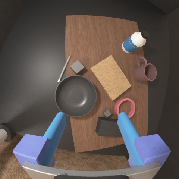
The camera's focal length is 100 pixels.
How far away does the box at [110, 77] sit from the point where this was shot? Use centimeters.
Roughly 40.3cm.
Tell me the distance between the camera and the pen at [64, 68]. Use centimeters.
Roughly 39.7cm.
How far does the camera sit from the mug at [140, 72]? Use centimeters.
Roughly 38.5cm.
farther from camera: point [65, 159] or the bowl at [75, 95]?
Point [65, 159].
Depth reading at the cube at [77, 67]? Use centimeters.
Roughly 37.5cm.
From this vantage point, how far off is point [137, 111]? Use centimeters.
Roughly 45.4cm.
From the viewpoint of this shot, is the block at [106, 112] under 90cm away?
Yep.
Tell me which of point [115, 59] and point [171, 90] sits nearer to the lens.
Point [115, 59].
